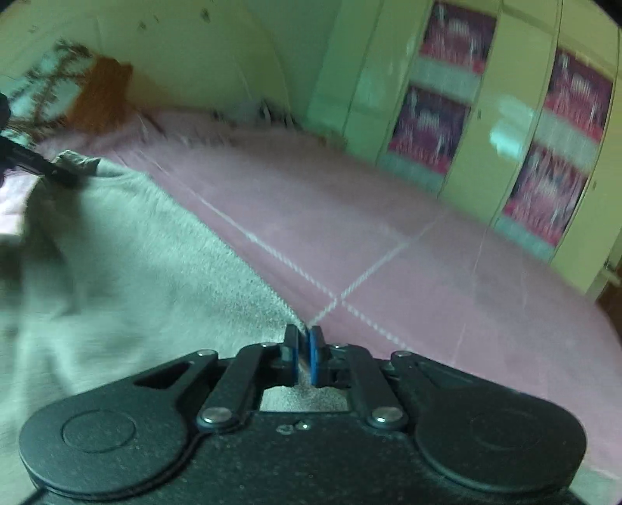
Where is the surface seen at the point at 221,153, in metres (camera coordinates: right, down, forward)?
(-0.228, -0.306, 0.759)

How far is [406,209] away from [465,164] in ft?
3.502

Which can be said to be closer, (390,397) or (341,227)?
(390,397)

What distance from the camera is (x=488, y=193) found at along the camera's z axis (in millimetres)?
1411

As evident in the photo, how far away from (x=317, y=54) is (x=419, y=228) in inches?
65.45

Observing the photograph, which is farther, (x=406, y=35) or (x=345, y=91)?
(x=345, y=91)

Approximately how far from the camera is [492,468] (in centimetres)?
3.3

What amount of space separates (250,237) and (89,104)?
2.380 feet

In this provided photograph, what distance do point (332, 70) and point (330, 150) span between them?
1.014 m

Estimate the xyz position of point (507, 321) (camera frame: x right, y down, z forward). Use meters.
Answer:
(0.355, 0.105, 0.396)

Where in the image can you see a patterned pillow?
(58, 97)

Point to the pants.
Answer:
[116,263]

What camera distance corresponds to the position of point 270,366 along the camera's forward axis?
94 mm

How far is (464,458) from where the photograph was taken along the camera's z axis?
0.122 ft

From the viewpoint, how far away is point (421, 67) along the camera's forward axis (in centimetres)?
137.1

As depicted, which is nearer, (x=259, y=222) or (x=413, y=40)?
(x=259, y=222)

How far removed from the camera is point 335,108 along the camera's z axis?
1.822 metres

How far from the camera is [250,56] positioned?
121.3 cm

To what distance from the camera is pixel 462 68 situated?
4.029ft
